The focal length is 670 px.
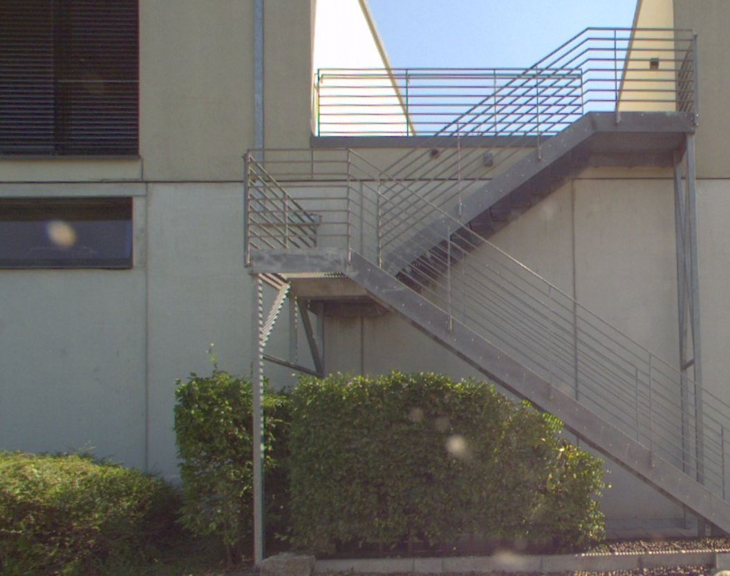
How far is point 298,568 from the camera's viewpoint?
6.65 meters

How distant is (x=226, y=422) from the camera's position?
735 centimetres

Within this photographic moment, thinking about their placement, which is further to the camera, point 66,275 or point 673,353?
point 66,275

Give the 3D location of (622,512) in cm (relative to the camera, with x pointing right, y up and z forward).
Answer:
(336, -289, 817)

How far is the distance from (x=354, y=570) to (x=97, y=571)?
2468 mm

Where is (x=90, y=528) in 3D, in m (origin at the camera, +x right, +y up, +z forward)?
(-2.57, -2.35, 7.27)

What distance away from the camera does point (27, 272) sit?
10.9m

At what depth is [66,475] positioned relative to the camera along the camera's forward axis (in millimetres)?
7521

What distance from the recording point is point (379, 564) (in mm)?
6672

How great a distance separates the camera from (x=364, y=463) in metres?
6.91

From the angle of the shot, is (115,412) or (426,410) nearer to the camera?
(426,410)

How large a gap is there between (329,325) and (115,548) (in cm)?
378

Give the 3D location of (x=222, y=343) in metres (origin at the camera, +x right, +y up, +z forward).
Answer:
(-1.78, -0.79, 10.01)

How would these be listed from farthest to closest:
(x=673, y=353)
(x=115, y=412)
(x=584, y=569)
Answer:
(x=115, y=412) → (x=673, y=353) → (x=584, y=569)

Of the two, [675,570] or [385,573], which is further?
[385,573]

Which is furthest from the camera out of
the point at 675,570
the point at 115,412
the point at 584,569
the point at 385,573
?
the point at 115,412

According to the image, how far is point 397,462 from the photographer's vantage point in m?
6.82

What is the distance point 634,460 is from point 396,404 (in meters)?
2.49

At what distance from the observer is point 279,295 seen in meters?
9.94

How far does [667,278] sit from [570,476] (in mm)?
3702

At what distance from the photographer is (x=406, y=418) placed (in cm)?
684

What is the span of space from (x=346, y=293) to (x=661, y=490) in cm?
436

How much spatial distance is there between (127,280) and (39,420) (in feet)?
7.07
